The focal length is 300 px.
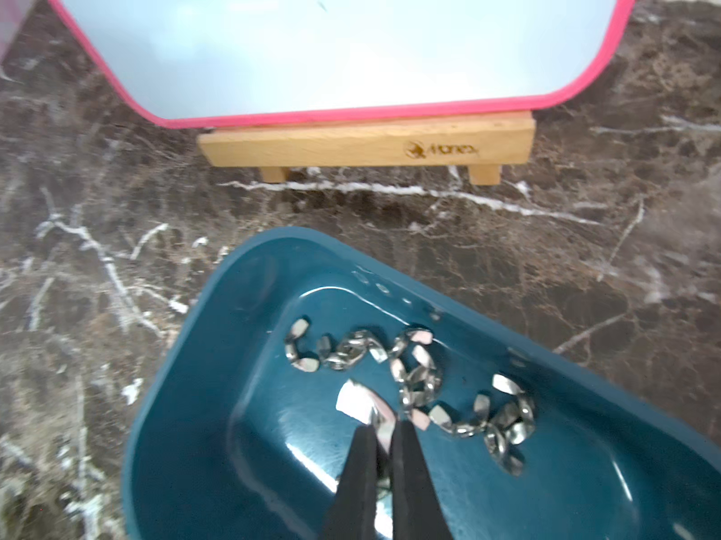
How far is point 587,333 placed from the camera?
0.535 ft

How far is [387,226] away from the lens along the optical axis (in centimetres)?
21.1

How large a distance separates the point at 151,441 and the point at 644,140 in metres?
0.319

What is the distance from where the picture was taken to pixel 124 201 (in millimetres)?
292

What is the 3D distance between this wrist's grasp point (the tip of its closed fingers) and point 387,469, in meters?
0.026

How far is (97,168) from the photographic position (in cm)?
31.3

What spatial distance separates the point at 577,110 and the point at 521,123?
0.091m

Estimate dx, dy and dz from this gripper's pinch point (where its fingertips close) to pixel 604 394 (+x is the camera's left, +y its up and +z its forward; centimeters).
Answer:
(-8.1, 1.0, 0.7)

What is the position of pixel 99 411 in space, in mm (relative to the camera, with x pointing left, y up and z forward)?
(208, -106, 252)

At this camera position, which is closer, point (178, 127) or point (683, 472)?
point (683, 472)

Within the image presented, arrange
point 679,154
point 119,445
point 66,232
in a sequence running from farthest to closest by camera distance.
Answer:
point 66,232
point 119,445
point 679,154

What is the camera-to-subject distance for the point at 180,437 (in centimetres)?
17.6

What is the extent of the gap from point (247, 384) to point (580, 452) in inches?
7.86

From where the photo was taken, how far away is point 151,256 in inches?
10.60

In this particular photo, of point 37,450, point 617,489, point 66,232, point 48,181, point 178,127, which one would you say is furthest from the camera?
point 48,181

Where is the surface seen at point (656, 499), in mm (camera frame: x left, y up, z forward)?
(-136, -99, 132)

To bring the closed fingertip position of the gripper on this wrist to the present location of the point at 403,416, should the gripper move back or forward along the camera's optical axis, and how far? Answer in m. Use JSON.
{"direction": "forward", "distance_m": 0.085}

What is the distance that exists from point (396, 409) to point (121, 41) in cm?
25.2

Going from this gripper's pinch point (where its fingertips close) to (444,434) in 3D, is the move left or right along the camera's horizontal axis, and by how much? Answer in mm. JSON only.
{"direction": "right", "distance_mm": 43}

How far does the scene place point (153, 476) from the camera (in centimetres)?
16.1

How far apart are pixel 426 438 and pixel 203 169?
0.265 m

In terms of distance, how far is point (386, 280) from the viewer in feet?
0.445

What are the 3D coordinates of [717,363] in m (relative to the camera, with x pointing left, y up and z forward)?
(-0.182, -0.045, 0.144)

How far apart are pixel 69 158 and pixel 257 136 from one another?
284 millimetres

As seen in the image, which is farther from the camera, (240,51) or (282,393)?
(282,393)

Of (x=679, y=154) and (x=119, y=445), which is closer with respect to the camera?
(x=679, y=154)

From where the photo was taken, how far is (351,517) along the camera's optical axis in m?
0.061
